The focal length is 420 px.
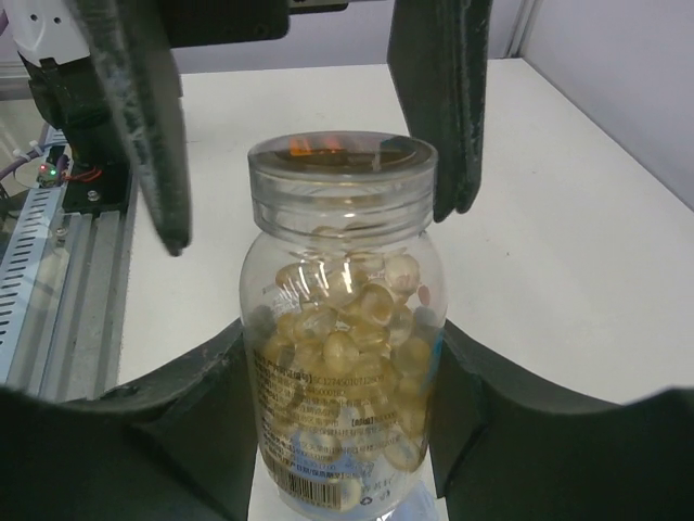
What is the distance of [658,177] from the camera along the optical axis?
0.635 m

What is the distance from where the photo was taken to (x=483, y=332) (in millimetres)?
409

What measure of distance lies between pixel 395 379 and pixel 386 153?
1.94 inches

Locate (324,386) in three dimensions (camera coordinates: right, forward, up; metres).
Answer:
(-0.005, 0.089, -0.026)

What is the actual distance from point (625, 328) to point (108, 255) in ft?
1.768

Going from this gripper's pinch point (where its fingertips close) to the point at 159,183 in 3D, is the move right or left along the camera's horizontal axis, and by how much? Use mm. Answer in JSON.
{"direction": "left", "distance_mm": 37}

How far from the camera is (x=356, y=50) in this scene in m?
0.830

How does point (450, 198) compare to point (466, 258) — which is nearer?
point (450, 198)

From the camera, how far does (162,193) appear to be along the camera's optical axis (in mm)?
87

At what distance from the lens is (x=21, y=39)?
0.401 metres

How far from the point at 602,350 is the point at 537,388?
1.289 feet

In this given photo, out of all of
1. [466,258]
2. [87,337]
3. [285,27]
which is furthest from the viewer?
[466,258]

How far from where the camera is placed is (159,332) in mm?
384

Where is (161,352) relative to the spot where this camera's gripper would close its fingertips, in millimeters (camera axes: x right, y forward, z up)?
(-165, 222, -61)

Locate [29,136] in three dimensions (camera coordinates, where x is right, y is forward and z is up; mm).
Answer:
(-468, 612, 187)

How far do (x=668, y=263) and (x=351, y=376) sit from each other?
1.803 feet

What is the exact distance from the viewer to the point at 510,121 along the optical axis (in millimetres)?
681

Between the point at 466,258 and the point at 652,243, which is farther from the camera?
the point at 652,243

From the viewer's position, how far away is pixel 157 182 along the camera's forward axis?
0.282ft

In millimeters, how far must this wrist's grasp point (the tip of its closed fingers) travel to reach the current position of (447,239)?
363

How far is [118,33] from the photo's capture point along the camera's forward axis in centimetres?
7.8

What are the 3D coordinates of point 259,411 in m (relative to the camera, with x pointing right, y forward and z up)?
(-0.022, 0.105, -0.037)

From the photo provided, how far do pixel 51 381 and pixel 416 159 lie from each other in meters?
0.389

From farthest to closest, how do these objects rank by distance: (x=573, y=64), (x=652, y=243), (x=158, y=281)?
1. (x=573, y=64)
2. (x=652, y=243)
3. (x=158, y=281)

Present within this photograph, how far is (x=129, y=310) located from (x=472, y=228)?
0.381 m

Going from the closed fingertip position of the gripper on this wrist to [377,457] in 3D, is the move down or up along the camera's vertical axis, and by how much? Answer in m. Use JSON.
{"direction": "down", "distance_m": 0.026}

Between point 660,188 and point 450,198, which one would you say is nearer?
point 450,198
